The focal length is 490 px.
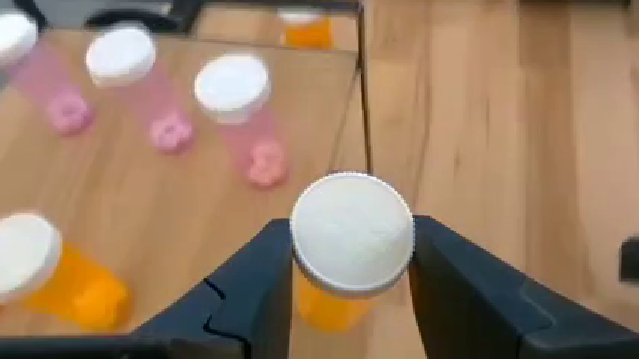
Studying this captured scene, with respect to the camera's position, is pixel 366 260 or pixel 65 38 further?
pixel 65 38

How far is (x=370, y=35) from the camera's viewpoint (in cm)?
45.5

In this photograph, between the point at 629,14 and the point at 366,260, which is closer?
the point at 366,260

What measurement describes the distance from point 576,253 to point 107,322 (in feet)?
0.97

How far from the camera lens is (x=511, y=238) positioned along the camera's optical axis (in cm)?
34.7

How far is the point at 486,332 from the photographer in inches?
2.70

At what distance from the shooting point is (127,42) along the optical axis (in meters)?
0.19

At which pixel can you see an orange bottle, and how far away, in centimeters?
[346,250], 9.1 centimeters

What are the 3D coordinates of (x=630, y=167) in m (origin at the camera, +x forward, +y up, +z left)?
(0.362, 0.009, -0.227)

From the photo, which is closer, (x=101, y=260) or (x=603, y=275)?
(x=101, y=260)

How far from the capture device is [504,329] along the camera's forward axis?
6.4 centimetres

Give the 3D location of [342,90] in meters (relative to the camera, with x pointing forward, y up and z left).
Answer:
(0.240, 0.044, -0.011)

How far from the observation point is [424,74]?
425 millimetres

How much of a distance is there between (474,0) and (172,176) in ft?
1.19

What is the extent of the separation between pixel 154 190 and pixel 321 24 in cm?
24.0

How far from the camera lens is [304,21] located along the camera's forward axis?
390 mm

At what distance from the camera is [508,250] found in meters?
0.34

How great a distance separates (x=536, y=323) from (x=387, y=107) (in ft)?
1.18
